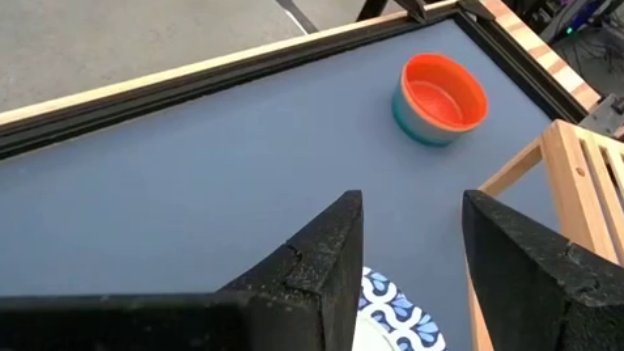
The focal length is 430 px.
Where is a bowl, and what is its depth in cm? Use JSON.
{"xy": [440, 100], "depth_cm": 58.8}
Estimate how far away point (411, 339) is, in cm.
33.2
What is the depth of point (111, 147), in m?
0.387
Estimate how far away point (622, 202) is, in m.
0.373
